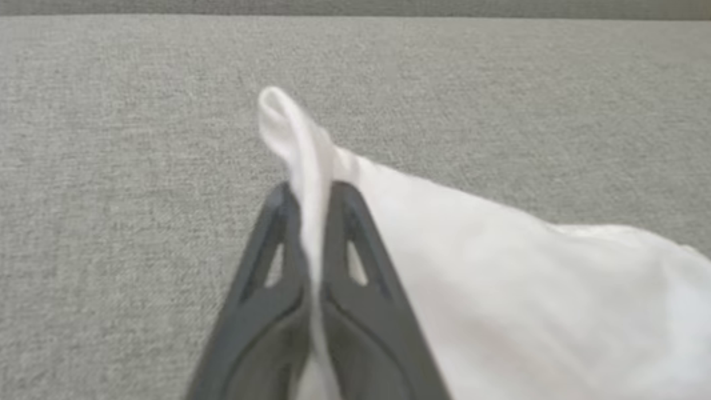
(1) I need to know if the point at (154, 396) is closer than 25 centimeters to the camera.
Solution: yes
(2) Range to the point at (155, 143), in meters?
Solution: 0.174 meters
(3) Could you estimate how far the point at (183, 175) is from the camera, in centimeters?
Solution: 16.7 centimeters
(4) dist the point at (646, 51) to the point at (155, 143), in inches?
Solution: 8.0 inches
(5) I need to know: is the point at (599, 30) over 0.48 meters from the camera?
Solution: no
